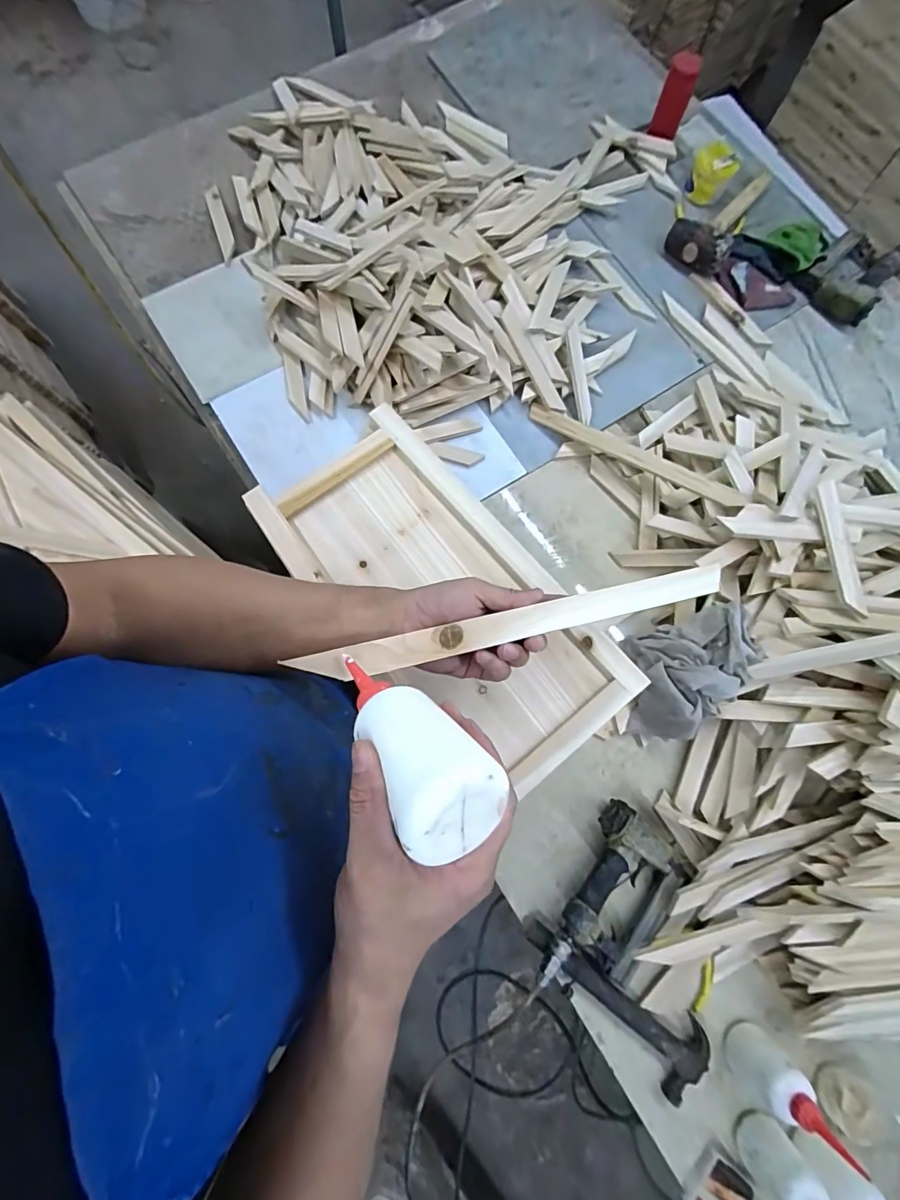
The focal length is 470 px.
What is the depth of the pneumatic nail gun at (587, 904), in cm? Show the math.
Edges: (615, 798), (541, 987)
Physical span ≈ 27.8 cm
Span in pixels = √((615 - 541)² + (987 - 798)²) = 203 px
Distance from the camera = focal length × physical span / span in pixels = 470 × 27.8 / 203 = 64.4 cm
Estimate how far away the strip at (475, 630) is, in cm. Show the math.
Edges: (310, 672), (719, 580)
Physical span ≈ 36.9 cm
Span in pixels = √((719 - 310)² + (672 - 580)²) = 419 px
Distance from the camera = focal length × physical span / span in pixels = 470 × 36.9 / 419 = 41.4 cm
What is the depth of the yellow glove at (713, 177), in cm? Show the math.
Edges: (729, 145), (687, 199)
Physical span ≈ 12.8 cm
Span in pixels = √((729 - 687)² + (199 - 145)²) = 68 px
Distance from the camera = focal length × physical span / span in pixels = 470 × 12.8 / 68 = 88.5 cm
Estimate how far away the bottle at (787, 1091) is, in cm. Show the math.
Edges: (728, 1027), (867, 1181)
Physical span ≈ 25.0 cm
Span in pixels = √((867 - 728)² + (1181 - 1027)²) = 207 px
Distance from the camera = focal length × physical span / span in pixels = 470 × 25.0 / 207 = 56.8 cm
